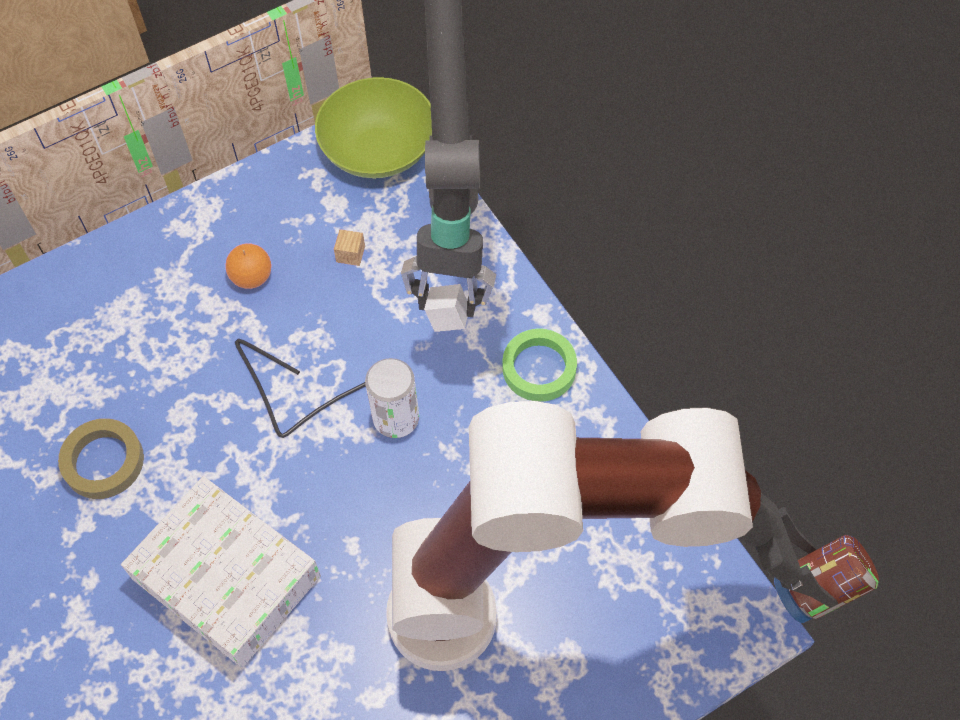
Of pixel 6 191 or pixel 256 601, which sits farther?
pixel 6 191

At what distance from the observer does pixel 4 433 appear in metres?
1.819

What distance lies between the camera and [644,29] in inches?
128.67

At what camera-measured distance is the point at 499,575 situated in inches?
67.25

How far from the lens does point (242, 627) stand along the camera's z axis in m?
1.617

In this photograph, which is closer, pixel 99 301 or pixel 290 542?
pixel 290 542

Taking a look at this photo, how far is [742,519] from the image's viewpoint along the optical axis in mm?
1345

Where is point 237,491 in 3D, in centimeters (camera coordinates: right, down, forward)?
(-33.5, 18.1, 177.1)

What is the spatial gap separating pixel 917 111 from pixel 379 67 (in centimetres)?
132.9

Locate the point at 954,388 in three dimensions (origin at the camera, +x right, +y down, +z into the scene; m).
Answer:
(1.024, 0.062, 2.771)

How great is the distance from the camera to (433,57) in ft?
4.998

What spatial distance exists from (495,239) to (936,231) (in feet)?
4.729

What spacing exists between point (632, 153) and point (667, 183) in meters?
0.118

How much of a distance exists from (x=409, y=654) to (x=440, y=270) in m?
0.488

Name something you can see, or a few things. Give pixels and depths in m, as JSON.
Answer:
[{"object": "jar", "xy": [834, 575], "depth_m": 1.550}, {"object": "bowl", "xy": [374, 127], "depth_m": 2.062}]

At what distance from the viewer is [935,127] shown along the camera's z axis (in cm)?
310.6

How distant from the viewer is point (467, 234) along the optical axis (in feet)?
5.218

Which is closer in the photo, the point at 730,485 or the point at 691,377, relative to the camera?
the point at 730,485
